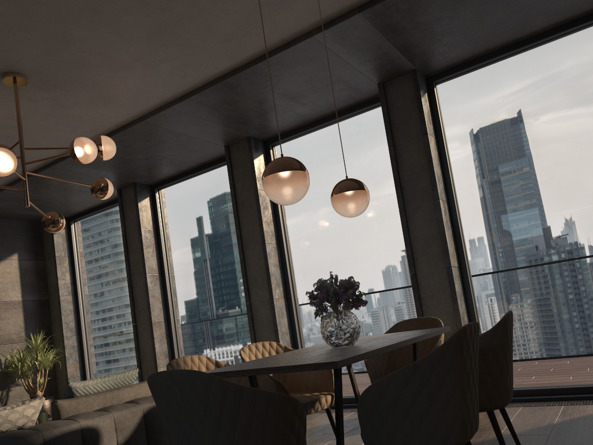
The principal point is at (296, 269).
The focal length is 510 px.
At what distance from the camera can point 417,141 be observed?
15.1 feet

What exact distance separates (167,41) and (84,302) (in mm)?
5076

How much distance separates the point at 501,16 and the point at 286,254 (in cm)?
301

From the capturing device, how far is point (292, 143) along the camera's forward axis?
5.65 m

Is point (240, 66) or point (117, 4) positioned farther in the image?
point (240, 66)

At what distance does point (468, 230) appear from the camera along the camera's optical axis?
182 inches

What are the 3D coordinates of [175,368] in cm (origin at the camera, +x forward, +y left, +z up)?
(278, 66, -54)

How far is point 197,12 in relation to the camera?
3401 millimetres

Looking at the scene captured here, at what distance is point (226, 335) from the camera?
6172mm

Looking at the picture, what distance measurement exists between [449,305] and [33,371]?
599 centimetres

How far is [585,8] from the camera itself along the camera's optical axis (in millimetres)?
3982

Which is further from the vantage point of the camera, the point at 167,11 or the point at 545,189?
the point at 545,189

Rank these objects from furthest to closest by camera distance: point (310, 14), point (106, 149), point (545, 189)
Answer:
point (545, 189) > point (106, 149) > point (310, 14)

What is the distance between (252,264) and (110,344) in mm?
3020

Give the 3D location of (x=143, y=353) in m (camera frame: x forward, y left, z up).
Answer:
(6.57, 1.96, -1.08)

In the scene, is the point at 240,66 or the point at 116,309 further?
the point at 116,309

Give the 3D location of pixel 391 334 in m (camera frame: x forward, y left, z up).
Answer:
(3.22, -0.60, -0.41)

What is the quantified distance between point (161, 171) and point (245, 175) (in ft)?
4.34

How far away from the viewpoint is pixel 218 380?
173 centimetres

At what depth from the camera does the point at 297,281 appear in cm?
561

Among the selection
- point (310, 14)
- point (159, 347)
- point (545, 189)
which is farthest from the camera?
point (159, 347)

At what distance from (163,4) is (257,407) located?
2730 millimetres

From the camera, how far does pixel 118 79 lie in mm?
4108
